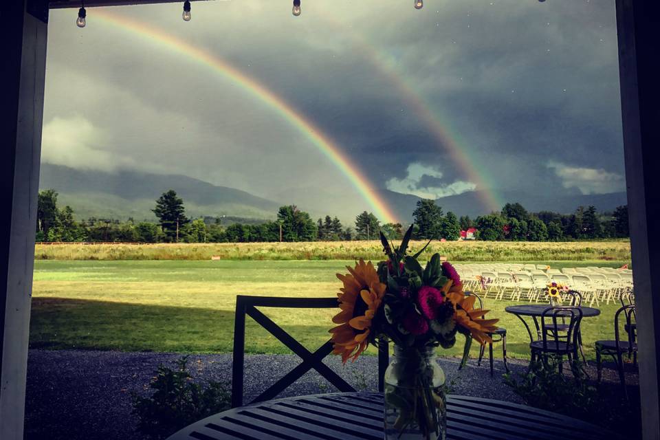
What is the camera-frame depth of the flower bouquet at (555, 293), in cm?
440.6
